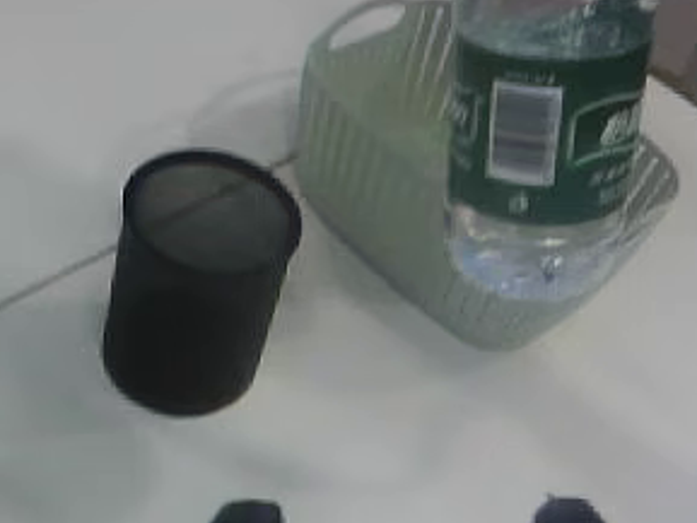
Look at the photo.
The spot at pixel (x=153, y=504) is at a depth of 55 cm.
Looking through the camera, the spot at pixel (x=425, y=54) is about 75 cm away.
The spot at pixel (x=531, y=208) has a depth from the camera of 42 cm.
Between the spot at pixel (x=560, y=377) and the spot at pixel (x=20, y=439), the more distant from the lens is the spot at pixel (x=560, y=377).
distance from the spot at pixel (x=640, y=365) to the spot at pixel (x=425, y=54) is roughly 24 cm
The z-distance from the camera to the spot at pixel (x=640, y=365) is 69 cm.
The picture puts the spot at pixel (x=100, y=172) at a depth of 69 cm.
